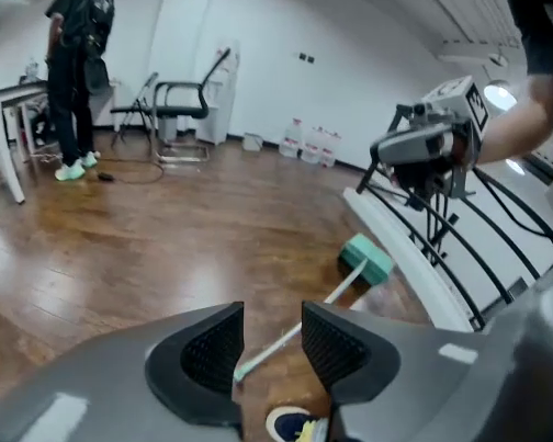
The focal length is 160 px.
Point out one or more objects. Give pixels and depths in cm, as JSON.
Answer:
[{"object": "handle", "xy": [279, 342], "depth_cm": 41.8}, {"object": "teal pan", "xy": [370, 256], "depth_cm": 69.2}, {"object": "chair", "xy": [185, 113], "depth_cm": 97.6}]

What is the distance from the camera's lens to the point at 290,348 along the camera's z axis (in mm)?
414

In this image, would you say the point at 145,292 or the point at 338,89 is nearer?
the point at 145,292

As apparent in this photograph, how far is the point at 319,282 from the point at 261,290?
244mm

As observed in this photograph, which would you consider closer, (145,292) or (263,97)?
(145,292)

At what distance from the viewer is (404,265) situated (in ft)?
2.841

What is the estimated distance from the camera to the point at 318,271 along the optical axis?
0.686 metres

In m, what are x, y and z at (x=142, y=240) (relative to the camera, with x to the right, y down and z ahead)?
(-0.534, 0.076, 0.544)

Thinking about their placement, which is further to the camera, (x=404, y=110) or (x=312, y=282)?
(x=404, y=110)

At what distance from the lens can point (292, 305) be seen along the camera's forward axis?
529 millimetres

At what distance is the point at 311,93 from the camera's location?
1829 millimetres

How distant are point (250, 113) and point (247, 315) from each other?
87.31 inches

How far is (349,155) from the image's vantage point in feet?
8.026

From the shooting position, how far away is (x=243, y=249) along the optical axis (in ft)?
2.197

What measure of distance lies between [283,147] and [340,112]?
0.972 m

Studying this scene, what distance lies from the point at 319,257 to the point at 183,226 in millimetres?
637

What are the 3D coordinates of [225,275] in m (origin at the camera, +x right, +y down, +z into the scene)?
(-0.179, 0.194, 0.550)

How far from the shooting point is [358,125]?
2.151 metres
